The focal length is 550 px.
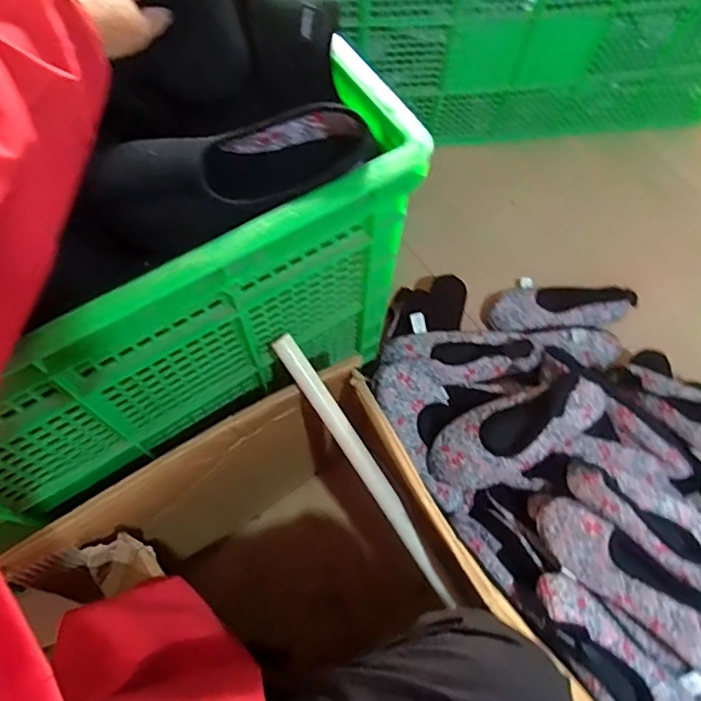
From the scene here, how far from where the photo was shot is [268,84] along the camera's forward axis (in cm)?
50.6

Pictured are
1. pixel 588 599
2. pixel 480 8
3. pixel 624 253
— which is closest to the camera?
pixel 588 599

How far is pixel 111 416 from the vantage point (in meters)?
0.54

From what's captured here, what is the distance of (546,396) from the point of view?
0.75m

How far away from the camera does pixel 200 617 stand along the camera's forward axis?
0.52 meters

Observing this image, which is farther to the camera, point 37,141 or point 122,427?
point 122,427

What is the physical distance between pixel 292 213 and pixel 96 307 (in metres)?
0.17

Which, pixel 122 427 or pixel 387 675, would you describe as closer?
pixel 387 675

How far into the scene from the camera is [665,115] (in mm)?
1210

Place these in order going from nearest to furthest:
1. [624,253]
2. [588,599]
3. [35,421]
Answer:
[35,421] < [588,599] < [624,253]

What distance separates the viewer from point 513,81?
41.37 inches

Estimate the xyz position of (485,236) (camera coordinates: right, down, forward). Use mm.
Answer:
(330, -280, 1333)

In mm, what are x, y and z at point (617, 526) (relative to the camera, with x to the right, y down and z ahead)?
(339, 224, 693)

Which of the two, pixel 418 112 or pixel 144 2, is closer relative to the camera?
pixel 144 2

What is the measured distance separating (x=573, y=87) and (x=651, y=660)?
1012mm

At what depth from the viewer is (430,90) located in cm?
105.0

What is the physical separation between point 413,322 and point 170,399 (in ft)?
1.47

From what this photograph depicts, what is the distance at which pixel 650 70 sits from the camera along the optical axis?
109.3cm

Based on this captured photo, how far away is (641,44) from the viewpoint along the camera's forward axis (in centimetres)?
103.1

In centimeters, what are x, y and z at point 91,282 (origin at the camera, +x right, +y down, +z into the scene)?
(-19.9, -5.2, 41.9)

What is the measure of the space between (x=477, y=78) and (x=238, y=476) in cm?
84.9

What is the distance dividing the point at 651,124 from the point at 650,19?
287 mm

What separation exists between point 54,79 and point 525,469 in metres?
0.69
